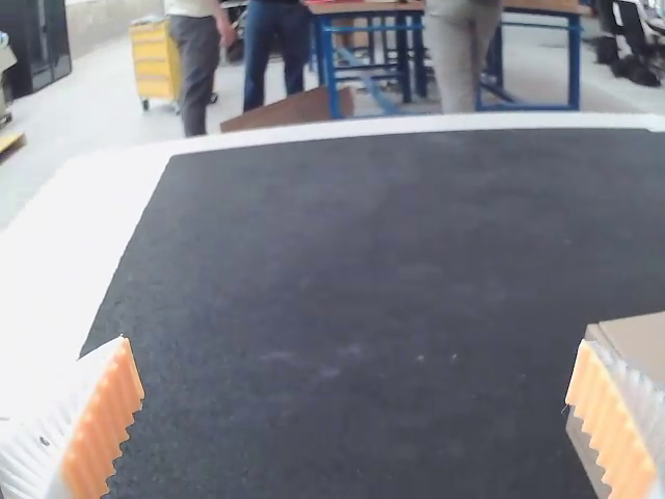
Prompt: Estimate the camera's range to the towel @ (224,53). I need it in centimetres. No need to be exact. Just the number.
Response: No towel in view

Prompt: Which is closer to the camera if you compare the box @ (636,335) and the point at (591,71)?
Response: box @ (636,335)

